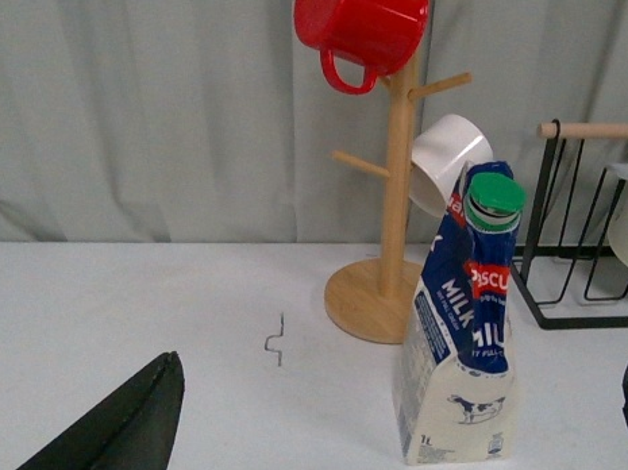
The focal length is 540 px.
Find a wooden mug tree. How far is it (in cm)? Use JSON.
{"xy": [369, 293], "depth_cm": 52.7}
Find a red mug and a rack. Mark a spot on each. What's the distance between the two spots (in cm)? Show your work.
Red mug: at (361, 10), depth ≈ 34.6 cm
Rack: at (558, 276), depth ≈ 58.0 cm
Difference across the image ≈ 28.7 cm
Depth difference = 58.0 - 34.6 = 23.4 cm
Straight-line distance = √(difference across the image² + depth difference²) = √(28.7² + 23.4²) = 37.0 cm
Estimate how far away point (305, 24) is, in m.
0.368
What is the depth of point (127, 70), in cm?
49.8
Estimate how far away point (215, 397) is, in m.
0.430
